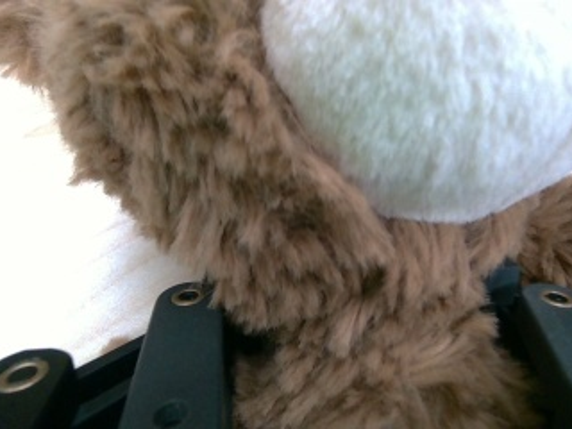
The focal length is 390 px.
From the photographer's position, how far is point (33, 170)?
16.5 cm

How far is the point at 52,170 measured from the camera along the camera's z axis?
16.6 cm

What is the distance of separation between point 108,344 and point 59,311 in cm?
2.1

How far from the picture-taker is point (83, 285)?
5.85 inches

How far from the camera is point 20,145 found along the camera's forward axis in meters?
0.169

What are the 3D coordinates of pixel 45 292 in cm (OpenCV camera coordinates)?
(-8.6, 2.8, 14.6)

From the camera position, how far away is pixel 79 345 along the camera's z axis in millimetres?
140

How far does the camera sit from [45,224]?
0.156 metres

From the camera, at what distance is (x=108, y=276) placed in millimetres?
151

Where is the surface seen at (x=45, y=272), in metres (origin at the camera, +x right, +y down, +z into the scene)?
(-0.088, 0.021, 0.149)

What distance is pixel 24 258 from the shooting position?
5.91 inches

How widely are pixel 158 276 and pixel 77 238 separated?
0.115 ft

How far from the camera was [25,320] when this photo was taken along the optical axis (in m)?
0.141

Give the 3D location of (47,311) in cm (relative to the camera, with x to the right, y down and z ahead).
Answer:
(-8.4, 3.5, 14.3)
